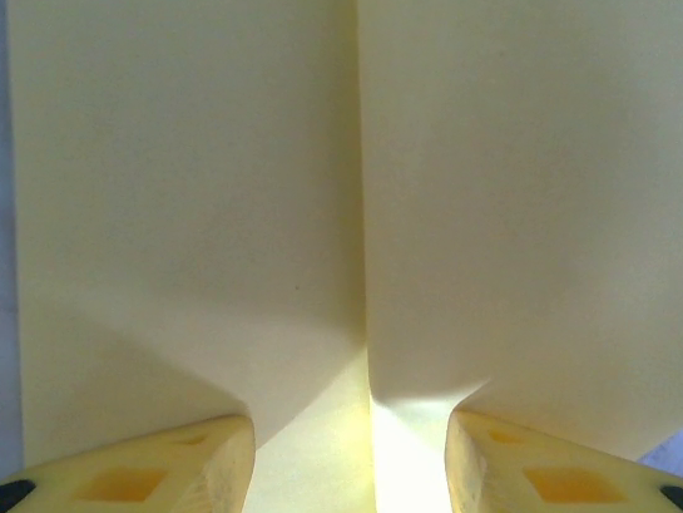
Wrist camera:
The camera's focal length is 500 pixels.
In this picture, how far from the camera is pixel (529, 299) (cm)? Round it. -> The camera is 11 cm from pixel (529, 299).
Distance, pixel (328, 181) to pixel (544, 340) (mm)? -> Somewhere around 65 mm.
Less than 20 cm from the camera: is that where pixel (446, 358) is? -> Yep
